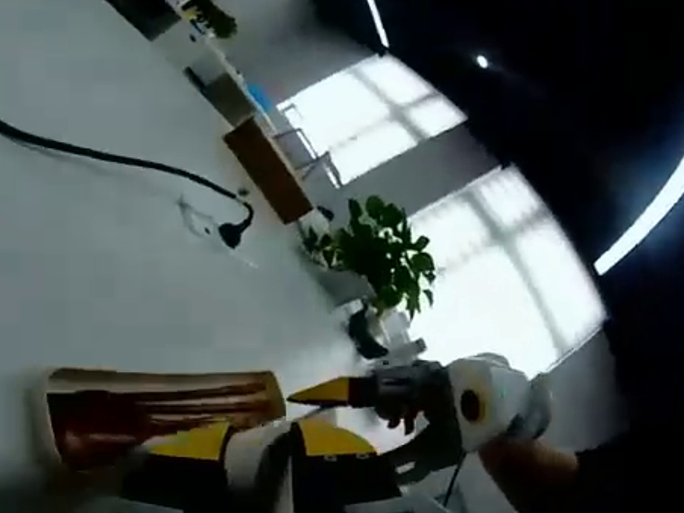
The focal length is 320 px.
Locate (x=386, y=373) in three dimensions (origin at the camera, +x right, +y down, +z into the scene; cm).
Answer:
(4.1, 9.7, 25.9)

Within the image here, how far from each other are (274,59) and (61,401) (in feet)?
17.37

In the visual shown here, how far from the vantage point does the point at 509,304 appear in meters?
2.34

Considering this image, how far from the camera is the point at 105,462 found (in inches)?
3.84

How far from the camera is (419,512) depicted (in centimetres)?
5.6

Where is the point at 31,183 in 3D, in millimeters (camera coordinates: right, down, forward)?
(-206, -57, 136)

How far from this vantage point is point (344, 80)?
12.979ft

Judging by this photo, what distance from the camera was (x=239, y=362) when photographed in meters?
0.30

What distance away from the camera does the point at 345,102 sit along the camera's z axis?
12.470 ft

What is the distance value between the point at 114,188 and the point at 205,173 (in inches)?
10.08

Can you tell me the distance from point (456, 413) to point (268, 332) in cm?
26.9

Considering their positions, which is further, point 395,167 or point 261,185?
point 395,167

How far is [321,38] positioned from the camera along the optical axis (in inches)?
179.01

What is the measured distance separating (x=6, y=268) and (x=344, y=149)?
3.63 meters

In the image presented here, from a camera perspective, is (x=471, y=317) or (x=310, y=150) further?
(x=310, y=150)

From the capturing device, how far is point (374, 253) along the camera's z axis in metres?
0.98

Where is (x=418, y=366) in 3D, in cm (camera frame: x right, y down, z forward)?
(7.0, 9.4, 26.3)

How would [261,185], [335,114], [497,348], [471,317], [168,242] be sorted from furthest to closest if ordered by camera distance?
1. [335,114]
2. [471,317]
3. [497,348]
4. [261,185]
5. [168,242]

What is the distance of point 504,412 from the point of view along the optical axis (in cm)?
18.4

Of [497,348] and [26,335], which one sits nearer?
[26,335]

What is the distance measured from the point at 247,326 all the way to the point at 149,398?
206mm

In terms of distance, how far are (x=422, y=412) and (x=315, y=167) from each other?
4.108 feet

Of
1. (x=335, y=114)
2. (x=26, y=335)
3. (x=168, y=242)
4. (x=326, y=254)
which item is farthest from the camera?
(x=335, y=114)
